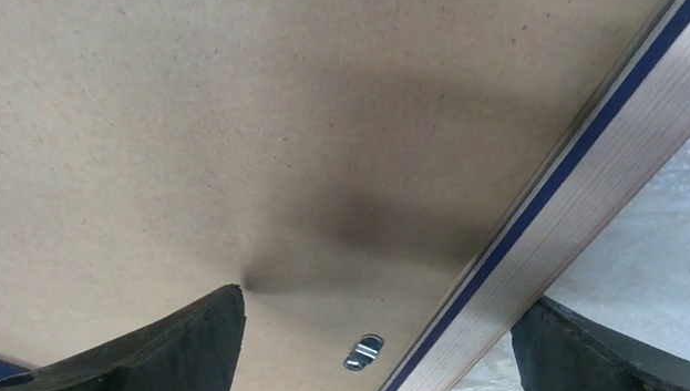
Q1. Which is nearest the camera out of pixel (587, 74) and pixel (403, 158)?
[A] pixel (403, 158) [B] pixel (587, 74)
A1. [B] pixel (587, 74)

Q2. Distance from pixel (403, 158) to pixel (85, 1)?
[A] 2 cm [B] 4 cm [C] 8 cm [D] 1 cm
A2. [C] 8 cm

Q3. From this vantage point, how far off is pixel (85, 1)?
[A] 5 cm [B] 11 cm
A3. [B] 11 cm

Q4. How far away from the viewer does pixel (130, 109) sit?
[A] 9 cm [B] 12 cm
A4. [B] 12 cm

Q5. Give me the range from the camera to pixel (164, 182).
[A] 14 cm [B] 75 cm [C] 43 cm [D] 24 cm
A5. [A] 14 cm

